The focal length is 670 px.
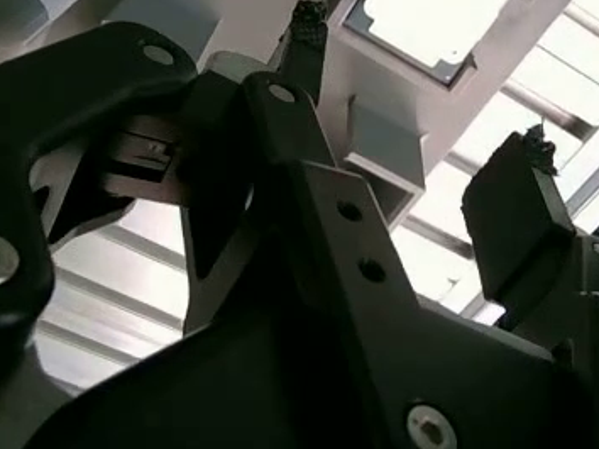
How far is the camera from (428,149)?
0.922ft

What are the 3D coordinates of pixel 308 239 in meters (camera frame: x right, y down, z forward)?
(0.001, 0.002, 0.083)

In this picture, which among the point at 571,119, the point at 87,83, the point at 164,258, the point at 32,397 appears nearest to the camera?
the point at 32,397

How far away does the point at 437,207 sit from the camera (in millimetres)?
307

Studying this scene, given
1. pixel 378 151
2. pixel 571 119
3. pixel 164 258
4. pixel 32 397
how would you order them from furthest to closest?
pixel 164 258 → pixel 571 119 → pixel 378 151 → pixel 32 397

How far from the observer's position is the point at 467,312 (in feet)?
1.14

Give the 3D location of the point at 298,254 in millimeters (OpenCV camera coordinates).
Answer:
(0, 4, 84)

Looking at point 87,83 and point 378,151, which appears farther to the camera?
point 378,151

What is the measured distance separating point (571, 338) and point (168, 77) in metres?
0.07

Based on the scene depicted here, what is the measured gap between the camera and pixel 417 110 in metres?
0.27

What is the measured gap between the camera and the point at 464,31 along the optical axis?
0.23 metres

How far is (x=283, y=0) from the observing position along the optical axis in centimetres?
24.6

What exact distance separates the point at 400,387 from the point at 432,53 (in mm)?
192

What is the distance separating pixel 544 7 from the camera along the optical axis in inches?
9.36

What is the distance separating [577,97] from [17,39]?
22.3 centimetres

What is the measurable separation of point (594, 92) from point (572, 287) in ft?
0.61

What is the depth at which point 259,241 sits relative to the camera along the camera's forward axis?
0.10 m

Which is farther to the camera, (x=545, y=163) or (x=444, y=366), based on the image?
(x=545, y=163)

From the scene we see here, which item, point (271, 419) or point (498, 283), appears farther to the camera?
point (498, 283)

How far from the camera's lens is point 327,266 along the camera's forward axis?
79 millimetres

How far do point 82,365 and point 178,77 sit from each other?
318 millimetres

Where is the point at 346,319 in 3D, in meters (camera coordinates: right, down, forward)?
(0.005, 0.010, 0.073)

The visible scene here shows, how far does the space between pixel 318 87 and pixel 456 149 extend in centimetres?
17.9
